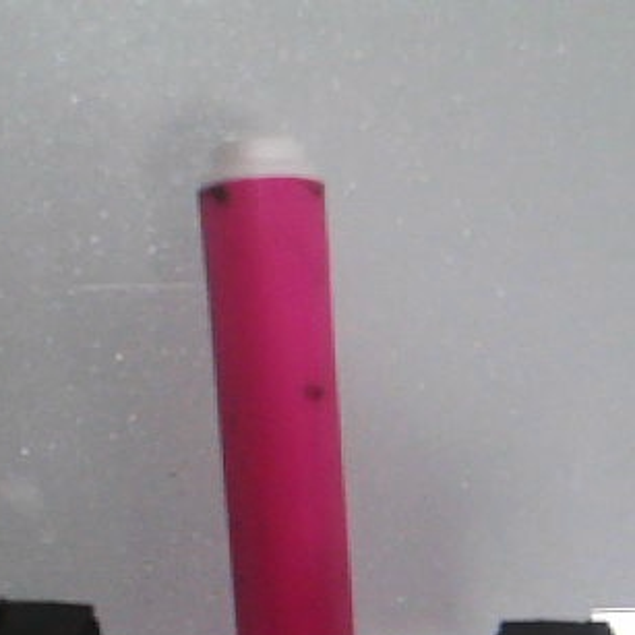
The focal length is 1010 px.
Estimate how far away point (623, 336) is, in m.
0.141
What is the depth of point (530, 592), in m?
0.143
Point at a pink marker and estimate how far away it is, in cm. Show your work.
Pixel: (263, 205)
Edge pixels: (232, 571), (347, 562)
Size in the image = √((347 − 232)² + (571 − 562)²) = 115 px
Physical size ≈ 1.5 cm
Depth = focal length × physical size ÷ size in the image = 1010 × 1.5 ÷ 115 = 13.2 cm
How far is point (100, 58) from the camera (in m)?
0.132
